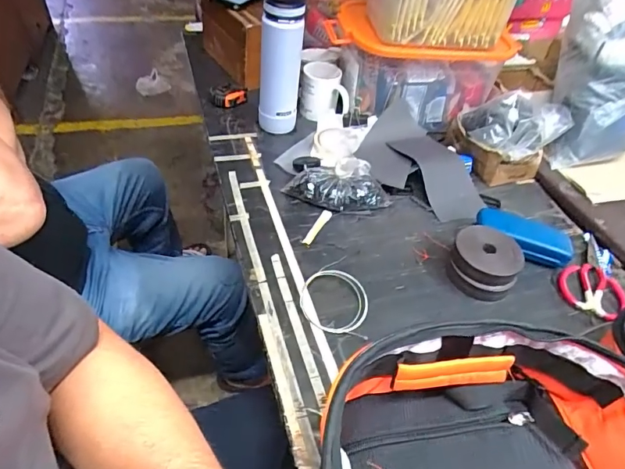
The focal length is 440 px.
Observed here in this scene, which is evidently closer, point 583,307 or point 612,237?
point 583,307

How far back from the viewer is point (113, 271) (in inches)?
32.80

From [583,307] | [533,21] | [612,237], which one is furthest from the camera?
[533,21]

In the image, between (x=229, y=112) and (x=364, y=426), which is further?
(x=229, y=112)

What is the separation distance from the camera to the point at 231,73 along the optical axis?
1.023 meters

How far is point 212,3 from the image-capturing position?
978mm

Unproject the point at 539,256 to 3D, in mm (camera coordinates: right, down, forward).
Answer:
(353, 35, 678)

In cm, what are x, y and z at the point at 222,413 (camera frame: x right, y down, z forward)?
(-12.2, 24.1, 58.7)

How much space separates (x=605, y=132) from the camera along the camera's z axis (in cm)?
82.7

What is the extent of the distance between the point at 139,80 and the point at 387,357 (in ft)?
8.722

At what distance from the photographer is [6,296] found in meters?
0.281

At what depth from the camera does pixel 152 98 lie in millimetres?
2546

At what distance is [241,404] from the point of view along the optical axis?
1.905 feet

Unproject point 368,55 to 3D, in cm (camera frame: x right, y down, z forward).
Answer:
(10.2, -32.6, 79.2)

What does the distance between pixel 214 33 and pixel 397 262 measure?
75.5cm

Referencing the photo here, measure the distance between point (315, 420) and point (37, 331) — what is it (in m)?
0.306

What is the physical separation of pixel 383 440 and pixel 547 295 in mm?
367

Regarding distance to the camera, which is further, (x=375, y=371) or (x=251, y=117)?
(x=251, y=117)

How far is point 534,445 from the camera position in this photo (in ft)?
1.495

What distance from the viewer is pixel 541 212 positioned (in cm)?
78.2

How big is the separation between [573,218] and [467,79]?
0.326 m

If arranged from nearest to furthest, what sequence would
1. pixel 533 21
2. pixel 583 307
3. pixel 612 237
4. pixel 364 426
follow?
pixel 364 426
pixel 583 307
pixel 612 237
pixel 533 21

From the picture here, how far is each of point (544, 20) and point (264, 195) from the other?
0.865 metres
